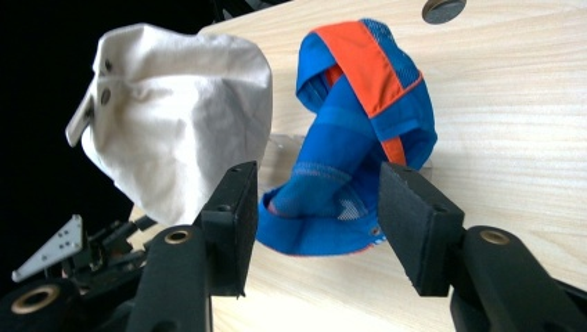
Q1. The spot at pixel (399,96) is how far from the camera? Reply in plain English.
A1. From the viewpoint of this photo, the spot at pixel (399,96) is 20.7 cm away.

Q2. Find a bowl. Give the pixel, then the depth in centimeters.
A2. I can't see the bowl here.

Q3. Where in the image can you see a white fabric cap?
A3. (179,125)

